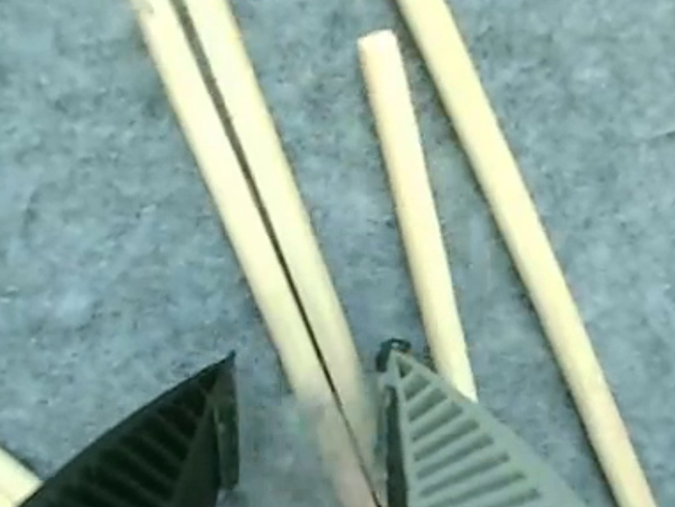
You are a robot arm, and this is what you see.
In camera coordinates, point 447,9 has a depth of 0.11 m.
Point 82,137 has a depth from the camera of 0.12 m.
The distance from the camera to point 158,293 is 0.13 m.
The vector from point 225,233 to point 374,75 has a length of 0.03 m.
Of point 326,468 and point 374,75, the one in front from the camera's view is point 374,75.
The camera sees point 225,233 at a depth of 0.12 m.
